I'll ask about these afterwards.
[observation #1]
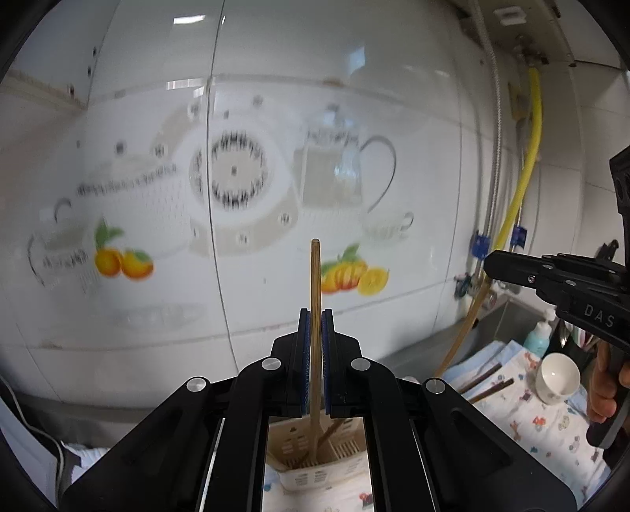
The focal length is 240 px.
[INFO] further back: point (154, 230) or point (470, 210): Point (470, 210)
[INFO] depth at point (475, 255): 13 inches
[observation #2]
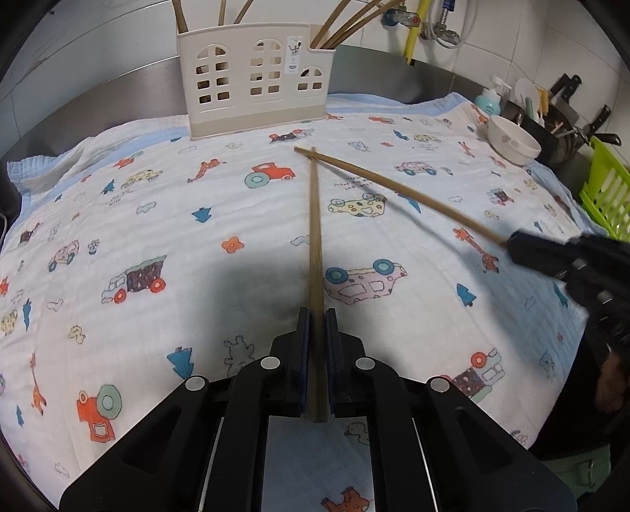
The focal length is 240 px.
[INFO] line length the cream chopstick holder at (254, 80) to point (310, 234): 8 inches
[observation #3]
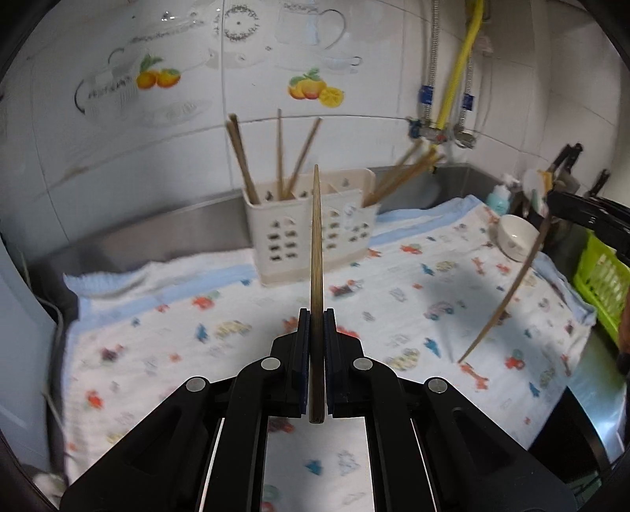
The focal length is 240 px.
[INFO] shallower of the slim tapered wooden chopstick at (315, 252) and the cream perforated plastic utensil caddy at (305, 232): The slim tapered wooden chopstick
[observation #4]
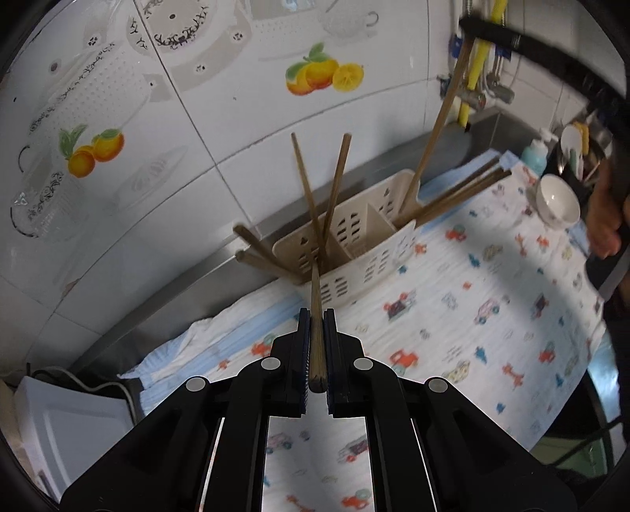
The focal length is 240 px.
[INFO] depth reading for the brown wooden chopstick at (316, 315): 5 inches
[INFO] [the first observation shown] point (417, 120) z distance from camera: 10 inches
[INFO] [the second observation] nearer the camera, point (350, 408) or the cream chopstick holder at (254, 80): Point (350, 408)
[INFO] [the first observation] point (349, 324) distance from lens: 12 inches
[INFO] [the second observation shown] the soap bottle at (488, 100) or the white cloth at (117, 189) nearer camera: The white cloth
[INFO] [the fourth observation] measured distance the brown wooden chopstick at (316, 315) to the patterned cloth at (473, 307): 13 inches
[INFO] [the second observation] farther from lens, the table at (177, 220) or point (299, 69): Point (299, 69)
